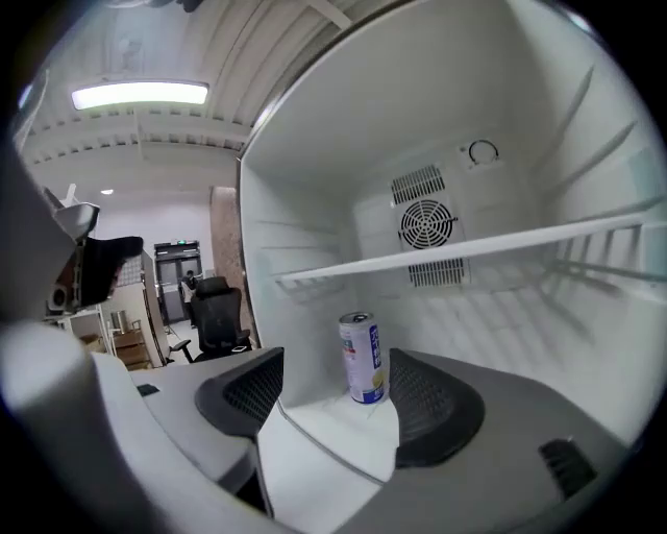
**Question:** Looking at this photo, what's the depth of the spot at pixel 337,397?
Options: 4.6 cm | 10.0 cm | 47.1 cm | 21.7 cm
**Answer:** 21.7 cm

**Question:** How far are the spot at pixel 393,149 and the spot at pixel 339,387 from each other?
Options: 88.7 cm | 41.2 cm
**Answer:** 41.2 cm

**Question:** What's farther from the viewpoint: the spot at pixel 393,149 or the spot at pixel 339,387?
Options: the spot at pixel 339,387 | the spot at pixel 393,149
**Answer:** the spot at pixel 339,387

**Question:** Which is further off, the can seen at 362,358 or the spot at pixel 244,357?
Options: the spot at pixel 244,357 | the can seen at 362,358
**Answer:** the can seen at 362,358

**Question:** What depth would a depth sensor at the camera report for the spot at pixel 213,158?
Options: 102.5 cm | 152.2 cm | 225.9 cm
**Answer:** 152.2 cm

**Question:** Estimate how far from the lens the spot at pixel 249,265 is.
Options: 20.0 cm | 31.2 cm
**Answer:** 20.0 cm

